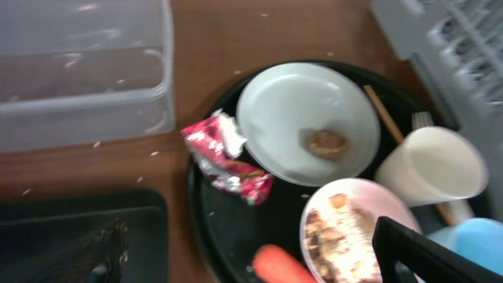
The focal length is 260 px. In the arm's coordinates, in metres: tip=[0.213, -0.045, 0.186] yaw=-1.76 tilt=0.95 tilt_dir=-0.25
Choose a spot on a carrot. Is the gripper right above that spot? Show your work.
Carrot: pixel (278, 268)
Going straight down, the gripper lands at: (234, 261)
Gap right in the picture ≈ 0.040 m
Gap up in the picture ≈ -0.007 m
Picture right, in the arm's axes = (cos(yaw), sin(yaw)) = (cos(-1.76), sin(-1.76)) = (-0.188, -0.982)
Picture up, in the arm's axes = (-sin(yaw), cos(yaw)) = (0.982, -0.188)
Move = gap right · picture right + gap up · picture up = 0.040 · (-0.188, -0.982) + (-0.007) · (0.982, -0.188) = (-0.014, -0.038) m
New position = tip + move = (0.213, -0.045) + (-0.014, -0.038) = (0.199, -0.083) m
Distance to move = √((-0.014)² + (-0.038)²) = 0.040 m
Lined up (within 0.02 m)? 0.040 ≥ 0.02, so no
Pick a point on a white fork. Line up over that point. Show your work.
White fork: pixel (457, 211)
Going straight down, the gripper lands at: (234, 261)
Gap right in the picture ≈ 0.267 m
Gap up in the picture ≈ 0.058 m
Picture right, in the arm's axes = (cos(yaw), sin(yaw)) = (cos(-1.76), sin(-1.76)) = (-0.188, -0.982)
Picture up, in the arm's axes = (-sin(yaw), cos(yaw)) = (0.982, -0.188)
Move = gap right · picture right + gap up · picture up = 0.267 · (-0.188, -0.982) + 0.058 · (0.982, -0.188) = (0.007, -0.273) m
New position = tip + move = (0.213, -0.045) + (0.007, -0.273) = (0.220, -0.318) m
Distance to move = √(0.007² + (-0.273)²) = 0.273 m
Lined up to begin with (within 0.02 m)? 0.273 ≥ 0.02, so no
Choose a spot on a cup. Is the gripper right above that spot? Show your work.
Cup: pixel (432, 171)
Going straight down, the gripper lands at: (234, 261)
Gap right in the picture ≈ 0.213 m
Gap up in the picture ≈ 0.091 m
Picture right, in the arm's axes = (cos(yaw), sin(yaw)) = (cos(-1.76), sin(-1.76)) = (-0.188, -0.982)
Picture up, in the arm's axes = (-sin(yaw), cos(yaw)) = (0.982, -0.188)
Move = gap right · picture right + gap up · picture up = 0.213 · (-0.188, -0.982) + 0.091 · (0.982, -0.188) = (0.049, -0.226) m
New position = tip + move = (0.213, -0.045) + (0.049, -0.226) = (0.262, -0.271) m
Distance to move = √(0.049² + (-0.226)²) = 0.231 m
Lined up (within 0.02 m)? 0.231 ≥ 0.02, so no
